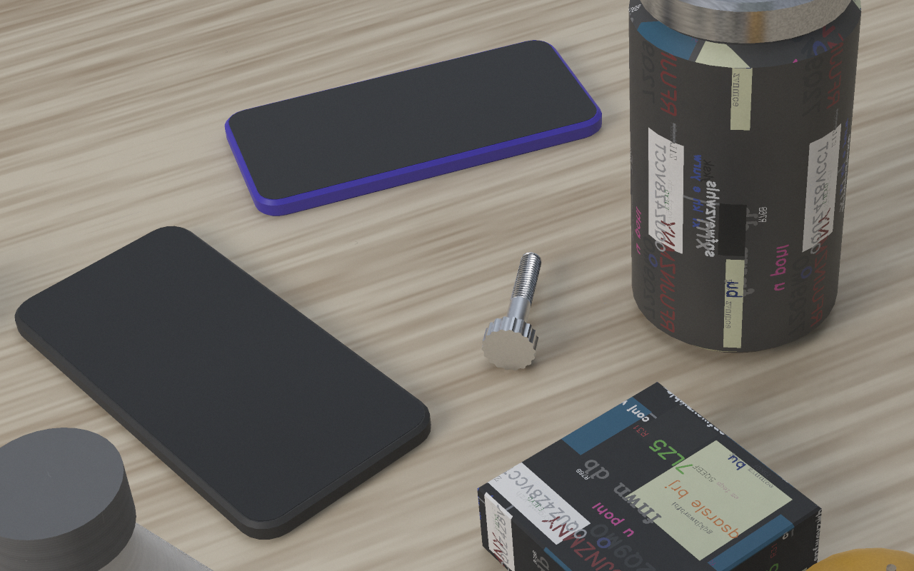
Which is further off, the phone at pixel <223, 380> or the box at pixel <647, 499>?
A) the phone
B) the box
A
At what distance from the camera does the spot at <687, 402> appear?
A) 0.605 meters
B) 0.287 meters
A
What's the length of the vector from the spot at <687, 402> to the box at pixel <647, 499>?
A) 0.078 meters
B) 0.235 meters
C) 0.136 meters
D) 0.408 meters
A
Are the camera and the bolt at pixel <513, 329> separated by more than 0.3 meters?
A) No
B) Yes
B
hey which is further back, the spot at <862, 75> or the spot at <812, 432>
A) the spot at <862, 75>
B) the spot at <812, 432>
A
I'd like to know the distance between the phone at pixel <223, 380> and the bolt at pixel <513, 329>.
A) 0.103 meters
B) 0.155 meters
A
